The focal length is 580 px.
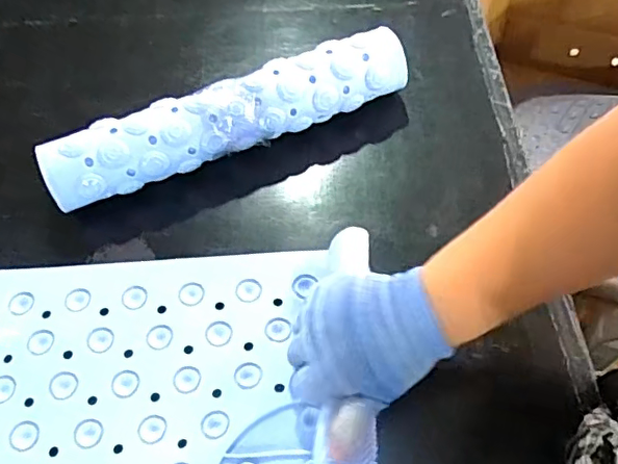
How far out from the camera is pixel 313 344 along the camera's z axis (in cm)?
41.5

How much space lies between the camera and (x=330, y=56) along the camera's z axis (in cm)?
56.1

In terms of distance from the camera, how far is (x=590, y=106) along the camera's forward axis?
4.182 feet

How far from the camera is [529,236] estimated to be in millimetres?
377

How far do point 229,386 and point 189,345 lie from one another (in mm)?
49

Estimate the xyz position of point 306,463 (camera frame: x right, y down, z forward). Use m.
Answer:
(-0.002, 0.169, 0.427)

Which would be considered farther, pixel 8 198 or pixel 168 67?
pixel 168 67

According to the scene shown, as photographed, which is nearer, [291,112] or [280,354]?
[280,354]

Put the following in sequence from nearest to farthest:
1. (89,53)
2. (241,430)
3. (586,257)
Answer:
(586,257), (241,430), (89,53)

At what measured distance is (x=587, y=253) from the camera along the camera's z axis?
1.204 feet

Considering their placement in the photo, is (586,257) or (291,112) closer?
(586,257)

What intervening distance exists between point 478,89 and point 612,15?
92.4cm

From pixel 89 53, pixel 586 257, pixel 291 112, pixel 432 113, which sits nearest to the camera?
pixel 586 257

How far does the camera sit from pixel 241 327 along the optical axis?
0.487m

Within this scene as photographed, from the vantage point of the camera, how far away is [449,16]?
68.3 cm

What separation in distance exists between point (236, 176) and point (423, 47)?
0.258m

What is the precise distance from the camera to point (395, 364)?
0.404 meters

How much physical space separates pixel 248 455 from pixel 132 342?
0.136m

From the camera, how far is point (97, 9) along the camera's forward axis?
0.710 meters

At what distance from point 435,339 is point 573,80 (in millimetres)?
1278

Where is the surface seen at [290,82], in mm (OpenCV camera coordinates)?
(-17, -140, 548)

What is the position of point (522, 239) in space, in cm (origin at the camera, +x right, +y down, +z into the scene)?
(13.9, 0.5, 37.9)

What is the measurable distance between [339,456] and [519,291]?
6.40 inches
